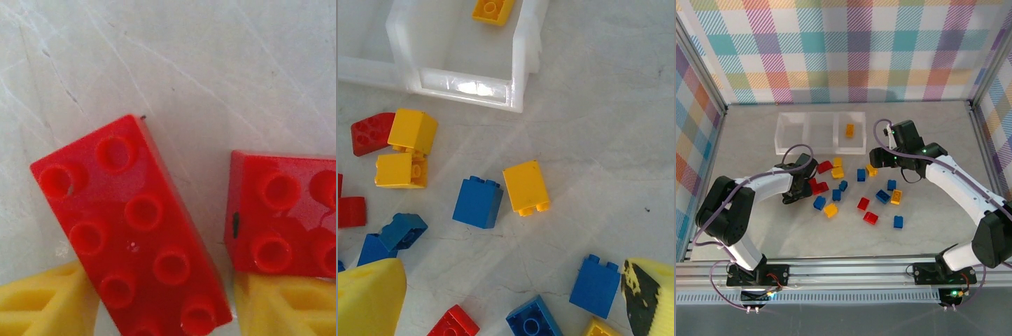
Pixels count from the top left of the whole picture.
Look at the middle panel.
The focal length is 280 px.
how far left or right do the fingers have to go to be in line with the blue lego at <595, 280>
(Unit: inches) Digits only. Use signs: + is right. 2.8
how far till the fingertips are even with the blue lego at <595, 280>
(Unit: inches) Digits only. 3.7
Is moving up or moving down in the wrist cam view what aims the gripper at the blue lego at <595, 280>? down
